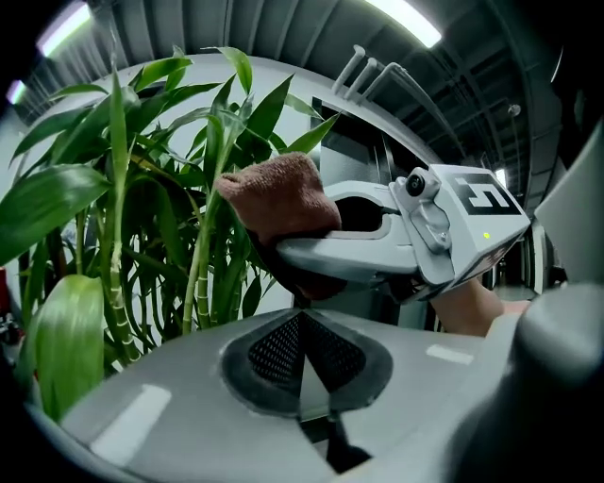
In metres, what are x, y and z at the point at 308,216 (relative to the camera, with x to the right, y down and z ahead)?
(0.004, -0.016, 0.100)

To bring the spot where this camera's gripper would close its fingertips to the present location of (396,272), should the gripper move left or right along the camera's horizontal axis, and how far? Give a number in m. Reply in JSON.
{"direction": "right", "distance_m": 0.066}

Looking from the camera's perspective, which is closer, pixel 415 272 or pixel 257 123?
pixel 415 272

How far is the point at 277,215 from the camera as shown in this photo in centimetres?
9.6

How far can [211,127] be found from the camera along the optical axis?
0.136 m

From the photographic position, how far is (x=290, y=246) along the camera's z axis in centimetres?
11.0

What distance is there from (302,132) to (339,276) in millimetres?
932

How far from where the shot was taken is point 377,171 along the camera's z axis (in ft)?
3.383

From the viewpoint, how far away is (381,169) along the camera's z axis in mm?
987

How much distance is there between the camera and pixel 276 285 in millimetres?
598

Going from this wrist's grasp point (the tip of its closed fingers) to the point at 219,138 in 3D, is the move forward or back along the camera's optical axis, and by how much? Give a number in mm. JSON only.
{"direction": "forward", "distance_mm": 35}

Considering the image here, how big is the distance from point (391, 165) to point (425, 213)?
1.155m

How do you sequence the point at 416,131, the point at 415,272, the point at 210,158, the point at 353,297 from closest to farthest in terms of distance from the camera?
1. the point at 415,272
2. the point at 210,158
3. the point at 353,297
4. the point at 416,131

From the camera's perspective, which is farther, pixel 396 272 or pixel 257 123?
pixel 257 123

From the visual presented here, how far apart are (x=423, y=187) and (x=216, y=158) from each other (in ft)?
0.763

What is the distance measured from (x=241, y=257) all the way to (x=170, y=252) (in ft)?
0.301

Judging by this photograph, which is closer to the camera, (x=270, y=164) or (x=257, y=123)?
(x=270, y=164)

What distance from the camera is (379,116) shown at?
3.678 feet

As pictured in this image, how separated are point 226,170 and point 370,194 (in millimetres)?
176

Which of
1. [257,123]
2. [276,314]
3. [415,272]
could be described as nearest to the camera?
[276,314]

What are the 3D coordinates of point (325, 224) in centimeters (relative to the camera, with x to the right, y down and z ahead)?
(1.8, -1.1, 10.8)

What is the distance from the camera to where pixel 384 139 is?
3.203 ft

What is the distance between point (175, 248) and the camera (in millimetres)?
141

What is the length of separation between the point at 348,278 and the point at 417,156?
1875 millimetres

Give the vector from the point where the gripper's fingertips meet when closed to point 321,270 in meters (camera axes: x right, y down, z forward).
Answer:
(0.008, -0.028, 0.003)

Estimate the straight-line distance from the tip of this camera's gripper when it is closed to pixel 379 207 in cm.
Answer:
10.7

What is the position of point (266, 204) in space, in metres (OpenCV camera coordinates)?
(-0.023, -0.022, 0.088)
